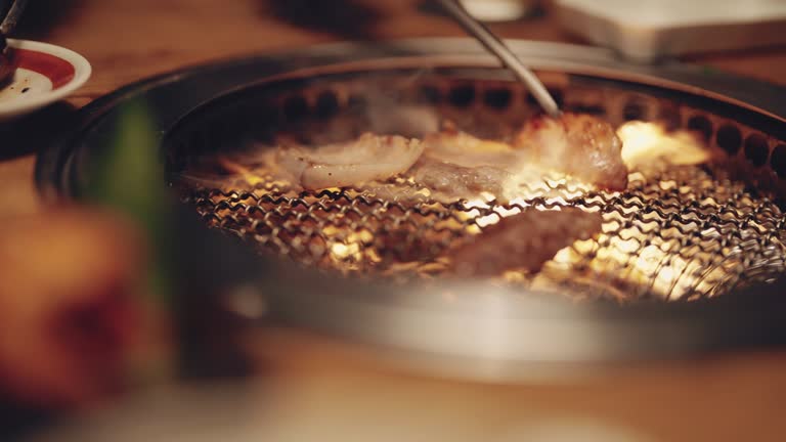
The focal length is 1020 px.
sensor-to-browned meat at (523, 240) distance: 42.7 cm.
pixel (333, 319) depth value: 33.5 cm.
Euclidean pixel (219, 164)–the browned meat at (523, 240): 17.2 cm.
